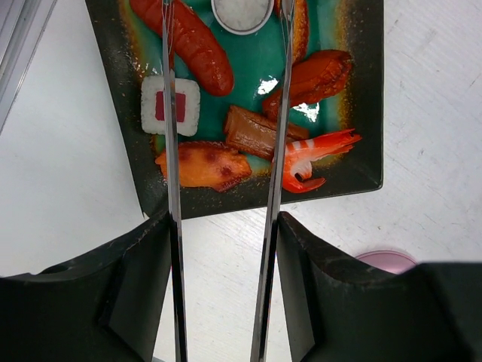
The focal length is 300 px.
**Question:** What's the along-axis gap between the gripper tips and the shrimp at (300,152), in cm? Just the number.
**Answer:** 8.1

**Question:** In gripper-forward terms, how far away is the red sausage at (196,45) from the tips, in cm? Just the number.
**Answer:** 12.1

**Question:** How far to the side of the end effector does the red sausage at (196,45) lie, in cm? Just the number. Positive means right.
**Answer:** -2.2

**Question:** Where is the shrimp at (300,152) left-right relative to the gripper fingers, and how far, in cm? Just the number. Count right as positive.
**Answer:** +5.4

